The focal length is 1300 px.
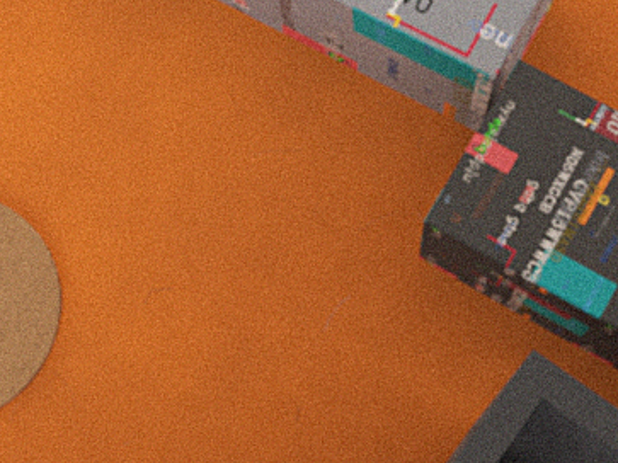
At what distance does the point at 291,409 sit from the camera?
545 millimetres

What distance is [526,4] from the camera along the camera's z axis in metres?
0.506

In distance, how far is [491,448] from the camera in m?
0.320

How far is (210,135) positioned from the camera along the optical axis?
57.5cm

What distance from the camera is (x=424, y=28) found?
506 mm

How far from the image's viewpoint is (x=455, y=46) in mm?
504

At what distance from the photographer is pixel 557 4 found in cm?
58.0

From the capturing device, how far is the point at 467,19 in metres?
0.506
